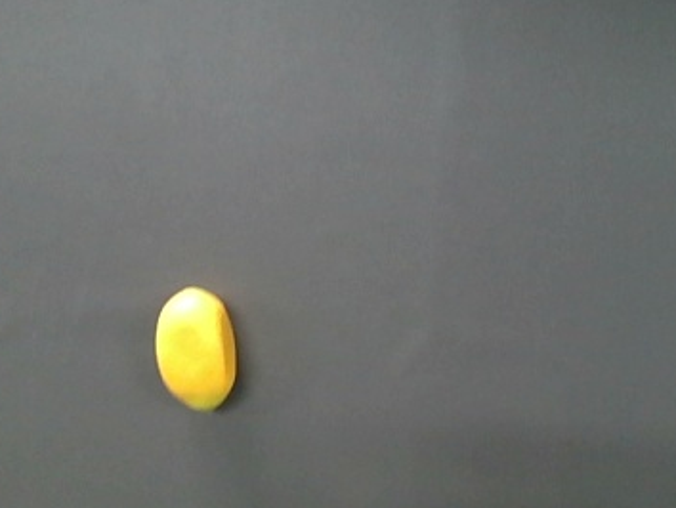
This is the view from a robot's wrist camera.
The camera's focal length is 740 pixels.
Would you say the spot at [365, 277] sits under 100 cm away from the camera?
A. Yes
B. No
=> A.
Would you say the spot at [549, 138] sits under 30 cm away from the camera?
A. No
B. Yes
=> A.
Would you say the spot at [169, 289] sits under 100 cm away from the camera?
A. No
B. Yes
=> B.
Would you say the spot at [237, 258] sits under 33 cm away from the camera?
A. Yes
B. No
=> B.
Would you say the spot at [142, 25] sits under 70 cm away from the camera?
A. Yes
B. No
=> A.
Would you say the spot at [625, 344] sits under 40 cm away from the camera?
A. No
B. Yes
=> A.
